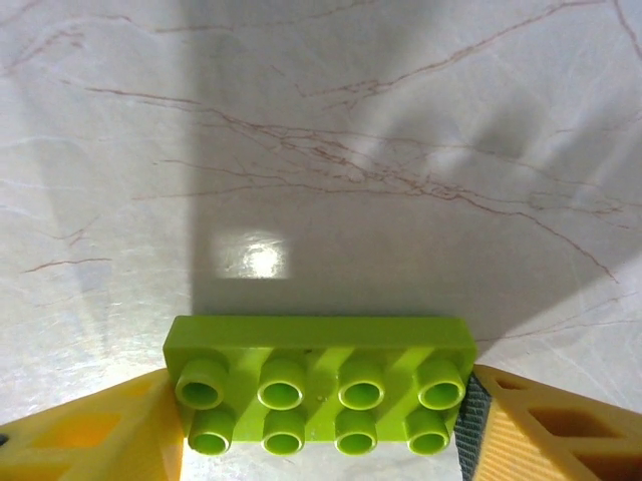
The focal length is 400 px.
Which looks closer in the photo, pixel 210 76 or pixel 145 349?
pixel 210 76

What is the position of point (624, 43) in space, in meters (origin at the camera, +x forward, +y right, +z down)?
(0.063, 0.050, -0.032)

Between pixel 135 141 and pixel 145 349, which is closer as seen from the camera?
pixel 135 141

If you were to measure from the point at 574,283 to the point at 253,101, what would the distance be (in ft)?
0.256

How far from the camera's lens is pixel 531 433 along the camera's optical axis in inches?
2.54

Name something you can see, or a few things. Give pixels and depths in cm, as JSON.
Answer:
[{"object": "lime-green studded plastic plate", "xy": [318, 356], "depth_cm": 7.9}]

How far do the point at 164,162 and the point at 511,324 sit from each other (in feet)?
0.274

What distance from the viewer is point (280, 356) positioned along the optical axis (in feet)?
0.259

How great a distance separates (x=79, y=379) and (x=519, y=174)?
112 mm

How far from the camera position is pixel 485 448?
81mm

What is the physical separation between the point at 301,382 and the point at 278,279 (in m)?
0.022

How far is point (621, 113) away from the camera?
0.224 feet

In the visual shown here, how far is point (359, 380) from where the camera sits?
0.255ft

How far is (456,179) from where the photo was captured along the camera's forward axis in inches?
2.91

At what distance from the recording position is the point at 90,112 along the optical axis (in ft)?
0.219

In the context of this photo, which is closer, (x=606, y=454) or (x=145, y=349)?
(x=606, y=454)

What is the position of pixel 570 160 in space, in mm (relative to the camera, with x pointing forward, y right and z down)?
(73, 47, -15)

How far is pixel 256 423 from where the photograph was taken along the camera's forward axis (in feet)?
0.292
